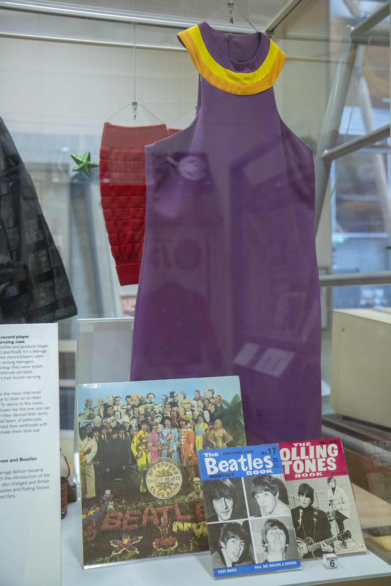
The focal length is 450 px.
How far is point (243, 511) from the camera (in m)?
0.748
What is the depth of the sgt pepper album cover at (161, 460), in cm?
79.6
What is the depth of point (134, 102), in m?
1.049
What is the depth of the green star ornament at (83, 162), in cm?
107.4
